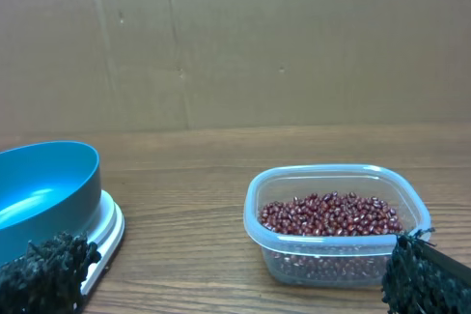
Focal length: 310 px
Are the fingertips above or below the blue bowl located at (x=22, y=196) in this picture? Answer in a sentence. The fingertips appear below the blue bowl located at (x=22, y=196) in the picture.
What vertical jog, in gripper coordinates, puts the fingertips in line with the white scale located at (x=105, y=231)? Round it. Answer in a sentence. It's 16 centimeters down in the gripper's frame.
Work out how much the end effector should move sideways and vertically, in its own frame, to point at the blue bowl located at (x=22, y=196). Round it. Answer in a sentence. It's 27 centimeters to the left and 15 centimeters down in the gripper's frame.
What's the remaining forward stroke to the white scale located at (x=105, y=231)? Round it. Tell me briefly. 19 centimeters or so.
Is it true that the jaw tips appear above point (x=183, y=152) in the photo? No.
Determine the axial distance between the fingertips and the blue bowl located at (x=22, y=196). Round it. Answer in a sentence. The blue bowl is 24 centimeters ahead.
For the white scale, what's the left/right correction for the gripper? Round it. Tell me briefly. Just about 15 centimeters to the left.
